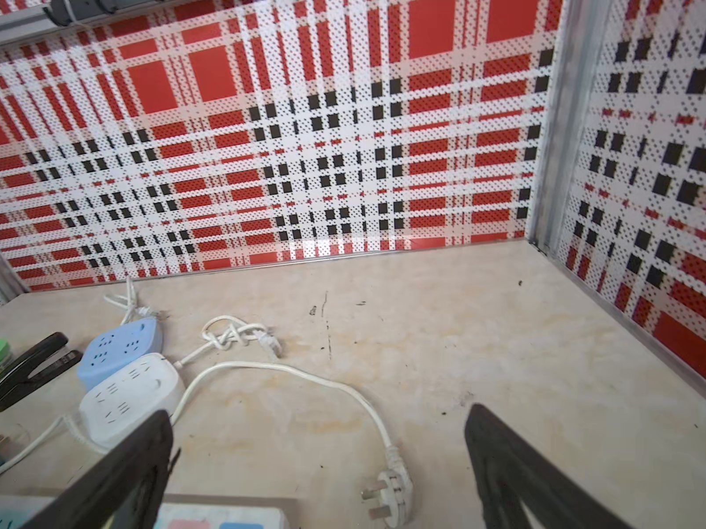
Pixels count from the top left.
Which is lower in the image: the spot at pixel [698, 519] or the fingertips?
The spot at pixel [698, 519]

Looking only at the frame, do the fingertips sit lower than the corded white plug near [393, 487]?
No

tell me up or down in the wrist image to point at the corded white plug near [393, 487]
Down

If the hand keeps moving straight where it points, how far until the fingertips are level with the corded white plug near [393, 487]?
63 millimetres

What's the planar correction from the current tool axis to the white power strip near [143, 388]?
199 millimetres left, then 198 millimetres down

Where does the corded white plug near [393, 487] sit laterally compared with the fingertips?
60 millimetres right

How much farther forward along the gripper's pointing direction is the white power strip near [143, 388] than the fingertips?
186 millimetres

